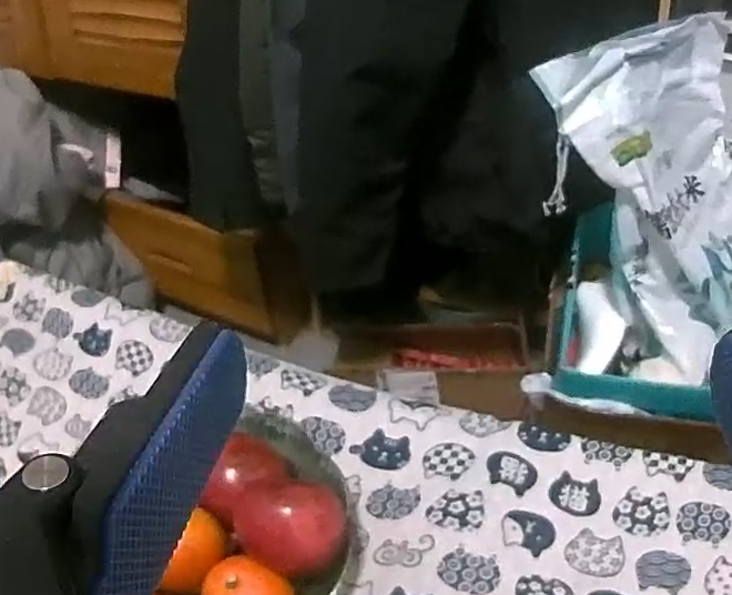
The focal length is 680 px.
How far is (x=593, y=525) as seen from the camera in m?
0.461

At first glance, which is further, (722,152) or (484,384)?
(484,384)

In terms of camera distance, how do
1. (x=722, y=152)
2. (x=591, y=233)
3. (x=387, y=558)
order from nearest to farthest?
(x=387, y=558)
(x=722, y=152)
(x=591, y=233)

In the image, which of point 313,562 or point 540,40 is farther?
point 540,40

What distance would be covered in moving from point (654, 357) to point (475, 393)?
27.4cm

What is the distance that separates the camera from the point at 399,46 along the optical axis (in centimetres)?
59.1

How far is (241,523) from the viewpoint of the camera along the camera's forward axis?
0.427m

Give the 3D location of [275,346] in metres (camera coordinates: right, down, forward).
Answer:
(-0.149, 0.084, 1.127)

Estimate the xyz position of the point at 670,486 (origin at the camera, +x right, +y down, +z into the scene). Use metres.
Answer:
(0.217, 0.150, 0.462)

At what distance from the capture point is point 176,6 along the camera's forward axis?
0.796 metres

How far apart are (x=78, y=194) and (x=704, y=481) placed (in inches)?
37.08

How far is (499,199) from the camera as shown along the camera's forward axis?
28.60 inches

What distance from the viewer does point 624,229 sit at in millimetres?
610

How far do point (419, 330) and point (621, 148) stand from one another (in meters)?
0.491

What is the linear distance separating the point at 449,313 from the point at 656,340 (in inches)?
16.03

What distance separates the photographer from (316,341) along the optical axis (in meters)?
1.131

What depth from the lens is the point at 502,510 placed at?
0.470 m

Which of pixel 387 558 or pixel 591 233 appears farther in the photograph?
pixel 591 233

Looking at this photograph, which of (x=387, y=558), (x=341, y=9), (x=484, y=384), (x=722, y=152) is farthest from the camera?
(x=484, y=384)

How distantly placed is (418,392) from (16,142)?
665mm

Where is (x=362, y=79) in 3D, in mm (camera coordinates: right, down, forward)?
(-6, -197, 602)

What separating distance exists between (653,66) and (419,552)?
1.549 ft

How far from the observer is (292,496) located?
1.376ft
